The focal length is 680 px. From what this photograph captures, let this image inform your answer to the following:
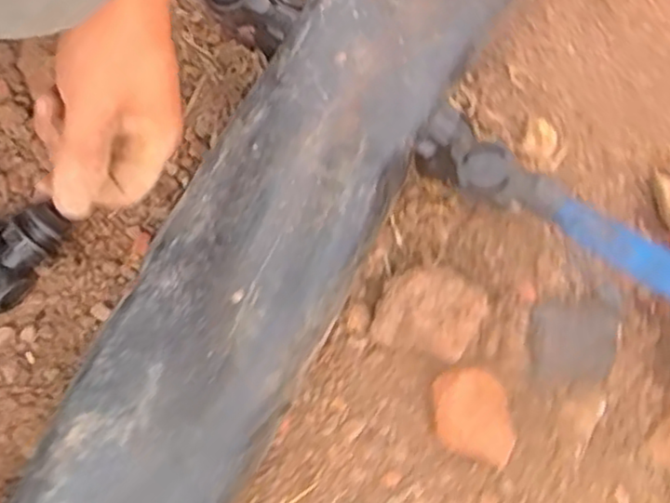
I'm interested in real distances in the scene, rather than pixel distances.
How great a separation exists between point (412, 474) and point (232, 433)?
0.12 meters

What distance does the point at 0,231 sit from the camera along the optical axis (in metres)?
0.43

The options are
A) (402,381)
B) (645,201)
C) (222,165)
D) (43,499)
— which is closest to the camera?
(43,499)

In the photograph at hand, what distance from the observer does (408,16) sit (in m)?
0.39

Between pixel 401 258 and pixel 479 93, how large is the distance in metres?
0.14

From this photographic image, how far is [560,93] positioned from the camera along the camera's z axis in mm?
481

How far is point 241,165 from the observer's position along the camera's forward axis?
14.42 inches

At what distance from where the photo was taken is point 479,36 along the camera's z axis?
0.39m

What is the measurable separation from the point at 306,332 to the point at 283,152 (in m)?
0.10

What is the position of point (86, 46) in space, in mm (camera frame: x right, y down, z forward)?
(-120, -99, 330)

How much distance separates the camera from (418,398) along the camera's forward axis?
16.29 inches

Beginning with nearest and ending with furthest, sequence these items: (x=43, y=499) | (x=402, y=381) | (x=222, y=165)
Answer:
(x=43, y=499) → (x=222, y=165) → (x=402, y=381)

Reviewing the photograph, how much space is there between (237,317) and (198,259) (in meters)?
0.04

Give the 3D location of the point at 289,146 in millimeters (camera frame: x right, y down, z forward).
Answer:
(-24, -57, 368)

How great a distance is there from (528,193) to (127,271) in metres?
0.26

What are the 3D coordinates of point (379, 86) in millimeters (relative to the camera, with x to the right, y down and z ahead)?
(24, -91, 376)

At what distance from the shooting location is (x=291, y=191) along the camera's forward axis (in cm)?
36.2

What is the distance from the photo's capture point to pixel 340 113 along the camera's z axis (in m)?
0.37

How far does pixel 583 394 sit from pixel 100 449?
0.910ft

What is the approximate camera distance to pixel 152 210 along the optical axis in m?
0.45

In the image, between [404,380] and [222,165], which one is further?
[404,380]

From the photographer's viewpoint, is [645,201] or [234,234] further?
[645,201]

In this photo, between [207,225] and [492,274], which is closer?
[207,225]
